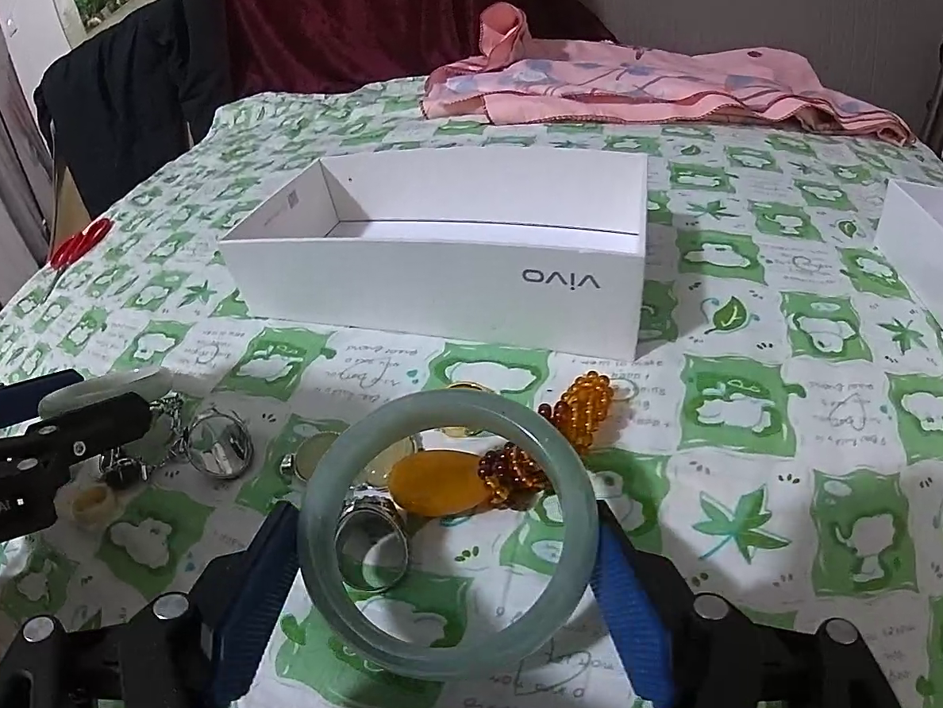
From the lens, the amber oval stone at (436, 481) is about 14.1 centimetres away.
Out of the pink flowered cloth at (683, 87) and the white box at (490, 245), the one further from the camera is the pink flowered cloth.
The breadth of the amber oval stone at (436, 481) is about 2.7 centimetres.
